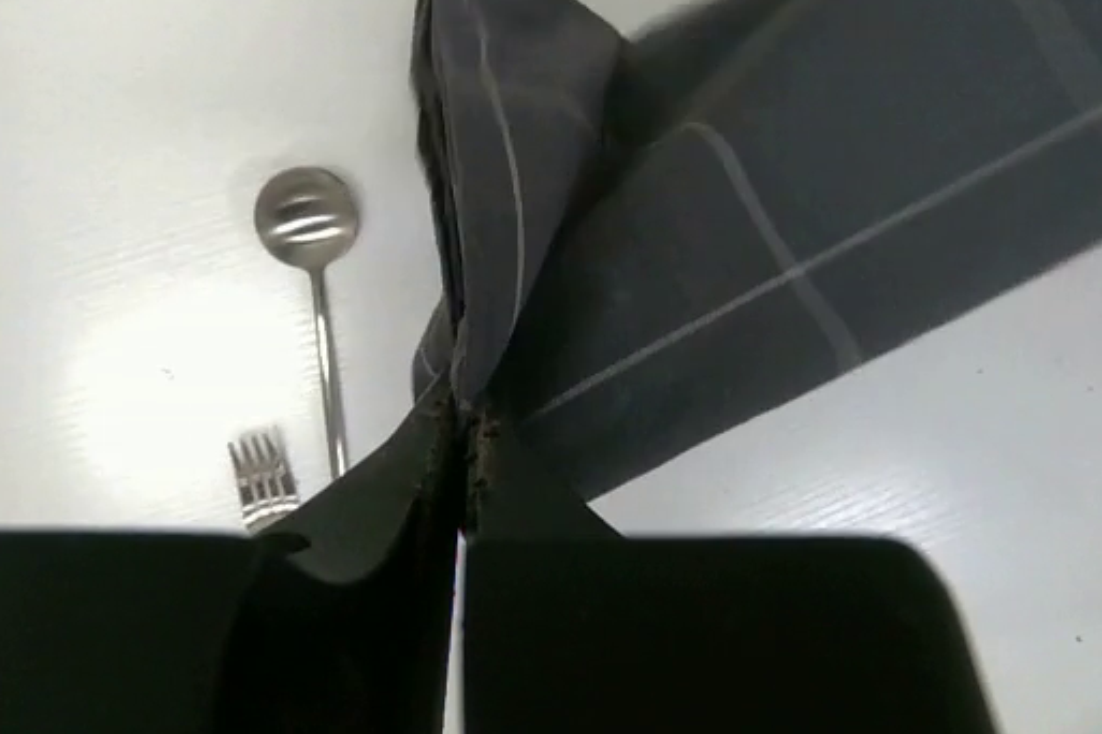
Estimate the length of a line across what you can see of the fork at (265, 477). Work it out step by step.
True span ≈ 2.7 cm
Endpoints: (236, 488), (289, 470)
Span in the image = √((289 − 236)² + (488 − 470)²) = 56 px
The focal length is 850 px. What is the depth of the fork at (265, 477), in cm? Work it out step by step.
Distance from the camera = focal length × true span ÷ span in the image = 850 × 2.7 ÷ 56 = 41.0 cm
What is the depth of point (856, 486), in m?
0.465
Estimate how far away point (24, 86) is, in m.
0.414
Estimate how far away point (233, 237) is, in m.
0.425
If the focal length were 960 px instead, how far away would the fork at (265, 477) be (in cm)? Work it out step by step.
Distance from the camera = focal length × true span ÷ span in the image = 960 × 2.7 ÷ 56 = 46.3 cm
